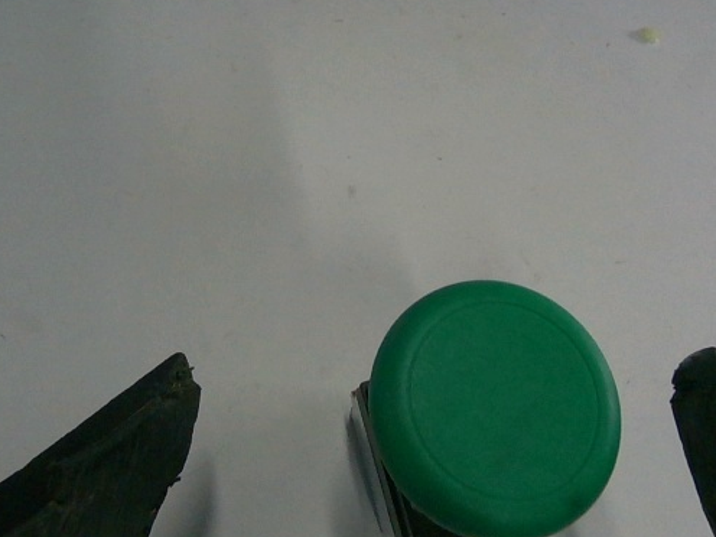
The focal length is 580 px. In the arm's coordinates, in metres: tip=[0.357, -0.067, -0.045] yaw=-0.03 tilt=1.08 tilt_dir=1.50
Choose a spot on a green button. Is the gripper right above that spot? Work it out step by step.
Green button: at (495, 410)
Where the gripper would land: (432, 373)
Error right in the image ≈ 0.006 m
Error up in the image ≈ -0.011 m
Image right, in the arm's axes = (cos(yaw), sin(yaw)) = (cos(-0.03), sin(-0.03)) = (1.000, -0.030)
Image up, in the arm's axes = (-sin(yaw), cos(yaw)) = (0.030, 1.000)
Move = error right * image right + error up * image up = 0.006 * (1.000, -0.030) + (-0.011) * (0.030, 1.000) = (0.006, -0.011) m
New position = tip + move = (0.357, -0.067) + (0.006, -0.011) = (0.363, -0.078) m
Length of the move = sqrt(0.006^2 + (-0.011)^2) = 0.013 m
Lined up (within 0.02 m)? 0.013 < 0.02, so yes
